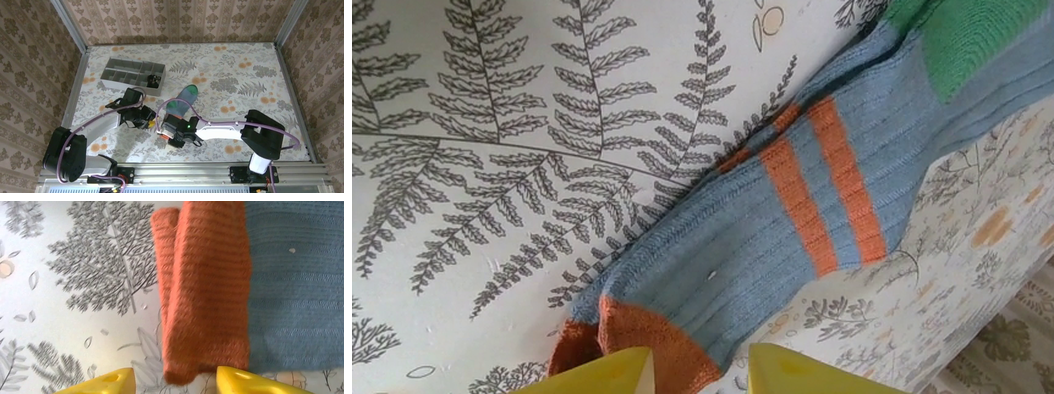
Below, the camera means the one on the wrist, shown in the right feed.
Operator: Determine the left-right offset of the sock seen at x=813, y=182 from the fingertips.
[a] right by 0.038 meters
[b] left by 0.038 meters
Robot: [a]
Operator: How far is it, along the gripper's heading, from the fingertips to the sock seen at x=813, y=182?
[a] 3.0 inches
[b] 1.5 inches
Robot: [a]
